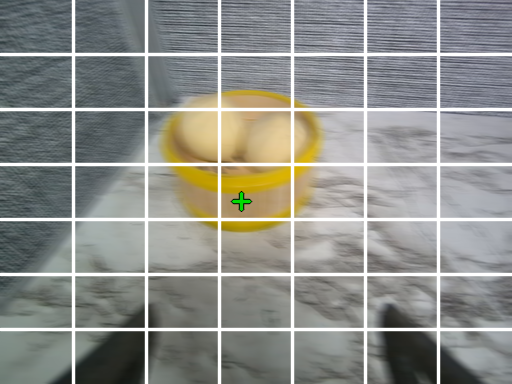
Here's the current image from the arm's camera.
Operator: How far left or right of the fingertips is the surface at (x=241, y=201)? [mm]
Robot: Estimate: 20 millimeters left.
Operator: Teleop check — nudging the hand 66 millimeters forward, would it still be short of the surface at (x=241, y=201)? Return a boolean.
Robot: true
